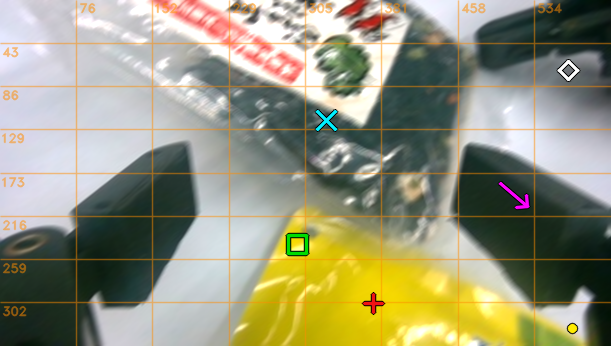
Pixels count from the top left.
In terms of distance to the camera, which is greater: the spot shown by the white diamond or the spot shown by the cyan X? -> The spot shown by the white diamond.
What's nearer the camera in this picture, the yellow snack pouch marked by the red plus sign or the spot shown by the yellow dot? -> The yellow snack pouch marked by the red plus sign.
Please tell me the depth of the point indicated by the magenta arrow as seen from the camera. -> 7.1 cm.
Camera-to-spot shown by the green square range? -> 13.1 cm.
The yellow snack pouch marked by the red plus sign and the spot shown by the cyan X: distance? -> 7.8 cm.
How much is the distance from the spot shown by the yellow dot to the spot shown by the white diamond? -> 20.2 cm.
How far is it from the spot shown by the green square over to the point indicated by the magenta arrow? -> 8.4 cm.
